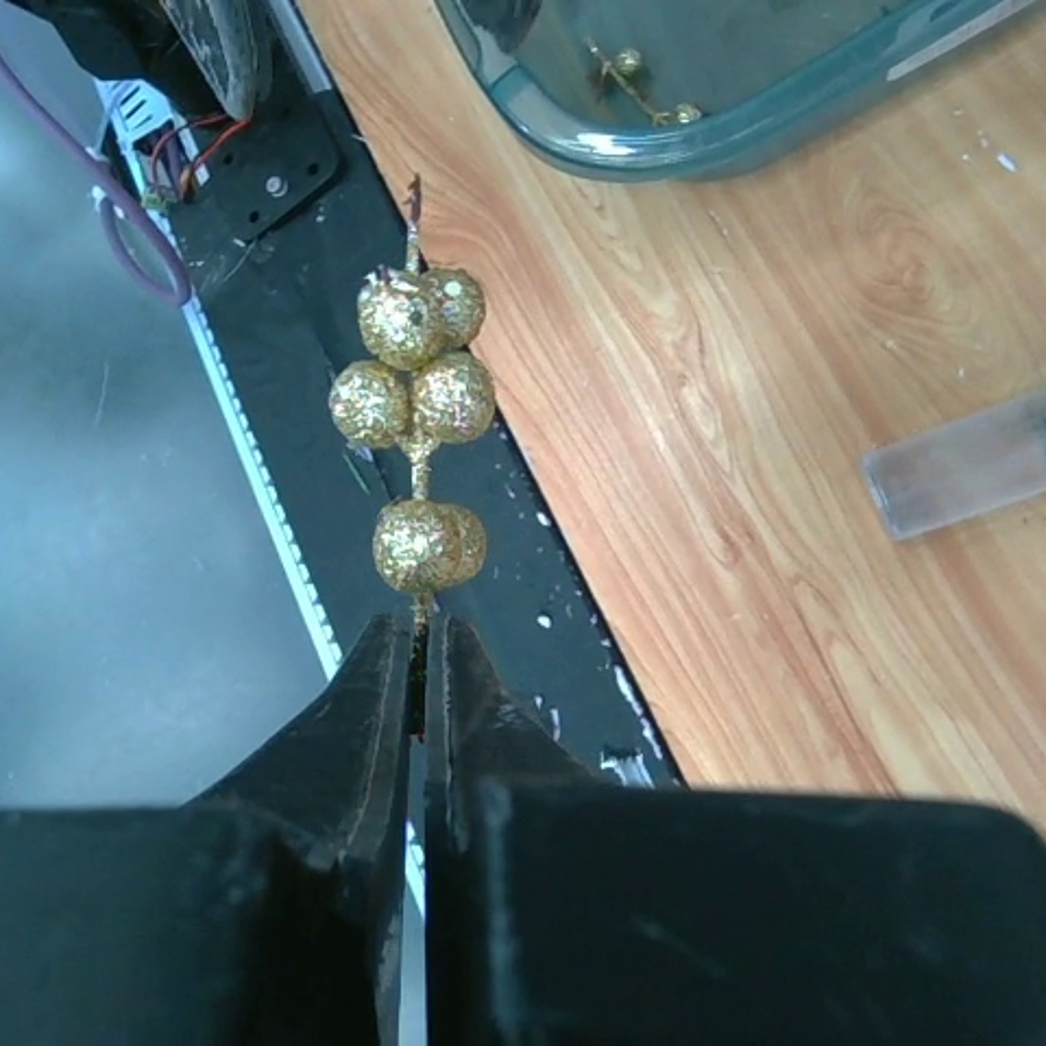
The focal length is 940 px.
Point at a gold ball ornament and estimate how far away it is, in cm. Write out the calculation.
Position in the image: (369, 397)
Edge pixels: (370, 360), (370, 445)
Size in the image = 445 - 360 = 85 px
Physical size: about 1.3 cm
Distance = focal length * physical size / size in the image = 940 * 1.3 / 85 = 14.4 cm
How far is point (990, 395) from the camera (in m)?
0.335
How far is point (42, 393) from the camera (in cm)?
55.5
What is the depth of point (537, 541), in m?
0.406
